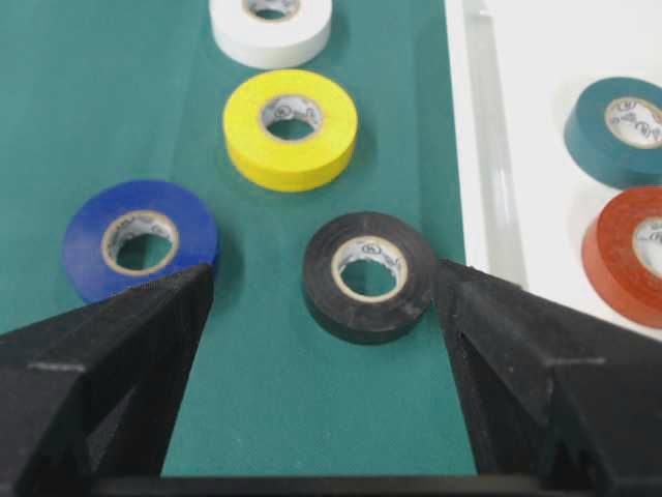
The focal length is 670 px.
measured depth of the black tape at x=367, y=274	34.4 centimeters
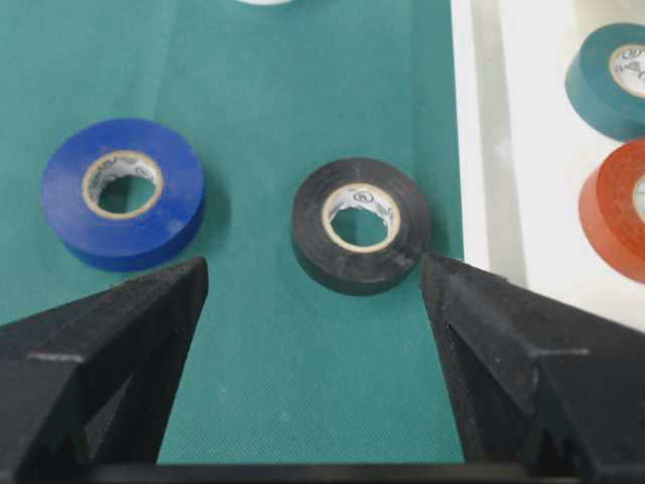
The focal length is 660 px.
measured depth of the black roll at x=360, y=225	32.4 centimeters
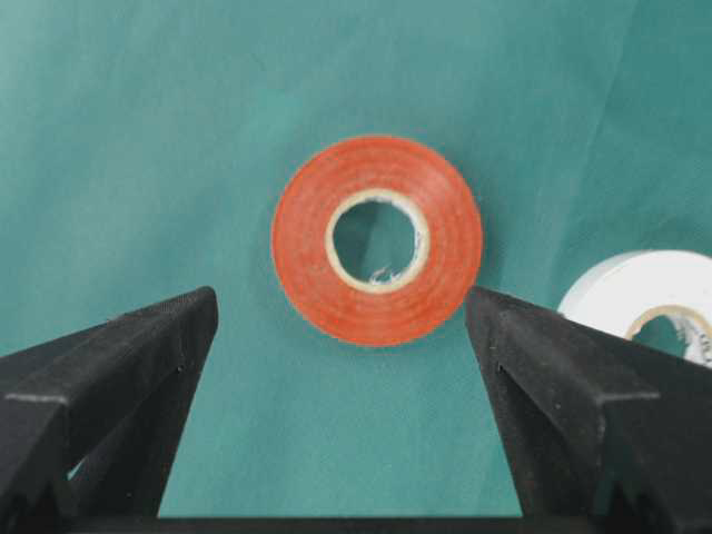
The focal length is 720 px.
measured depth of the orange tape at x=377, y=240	26.1 centimeters
